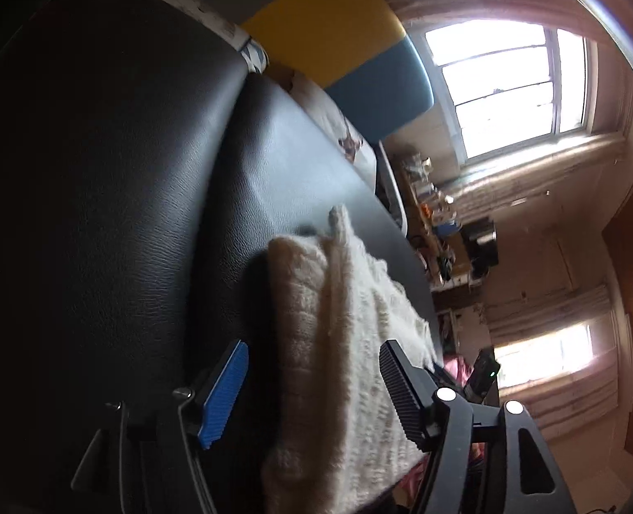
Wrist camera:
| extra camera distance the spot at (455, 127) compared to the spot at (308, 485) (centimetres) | 121 |
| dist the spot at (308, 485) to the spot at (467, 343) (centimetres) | 314 |
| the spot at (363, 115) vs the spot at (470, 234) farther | spot at (470, 234) |
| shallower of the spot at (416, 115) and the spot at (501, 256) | spot at (416, 115) |
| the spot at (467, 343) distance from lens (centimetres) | 251 |
